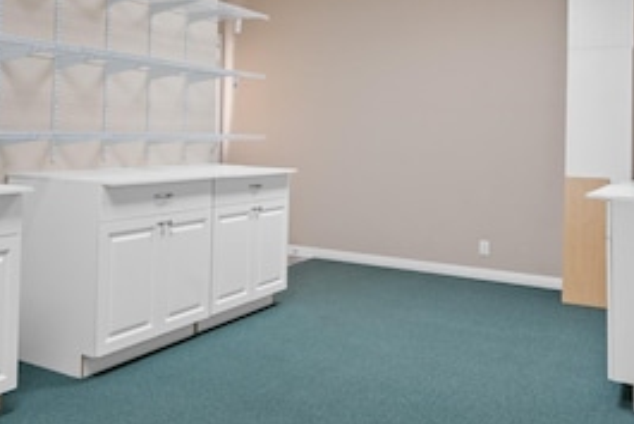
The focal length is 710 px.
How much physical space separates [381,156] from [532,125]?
1179mm

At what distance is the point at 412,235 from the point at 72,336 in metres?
3.50

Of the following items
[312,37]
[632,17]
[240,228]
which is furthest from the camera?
[312,37]

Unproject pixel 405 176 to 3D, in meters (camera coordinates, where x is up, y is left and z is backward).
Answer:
(0.32, -0.69, -6.04)

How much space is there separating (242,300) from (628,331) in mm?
1898

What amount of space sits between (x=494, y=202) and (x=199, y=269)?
2.86 meters

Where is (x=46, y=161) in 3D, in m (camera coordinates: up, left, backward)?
(0.26, 1.43, -3.55)

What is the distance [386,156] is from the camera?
610 centimetres

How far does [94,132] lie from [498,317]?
269 cm

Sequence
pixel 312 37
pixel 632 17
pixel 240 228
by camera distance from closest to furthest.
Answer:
pixel 240 228
pixel 632 17
pixel 312 37

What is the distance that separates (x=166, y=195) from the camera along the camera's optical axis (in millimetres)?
3441

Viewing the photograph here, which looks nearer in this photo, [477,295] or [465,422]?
[465,422]

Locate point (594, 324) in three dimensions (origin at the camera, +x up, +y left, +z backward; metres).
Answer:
(-0.64, -1.59, -4.65)

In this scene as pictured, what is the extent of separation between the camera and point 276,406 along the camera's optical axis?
295 cm

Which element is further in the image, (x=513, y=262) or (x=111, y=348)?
(x=513, y=262)

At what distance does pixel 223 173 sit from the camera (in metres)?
3.95

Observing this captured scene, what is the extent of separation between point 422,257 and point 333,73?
5.69 feet

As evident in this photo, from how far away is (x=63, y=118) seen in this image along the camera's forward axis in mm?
3617

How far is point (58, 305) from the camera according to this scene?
312 centimetres

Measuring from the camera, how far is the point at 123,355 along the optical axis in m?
3.30

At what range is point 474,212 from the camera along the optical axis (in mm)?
5839

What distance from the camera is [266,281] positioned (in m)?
4.35

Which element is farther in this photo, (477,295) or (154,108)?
(477,295)
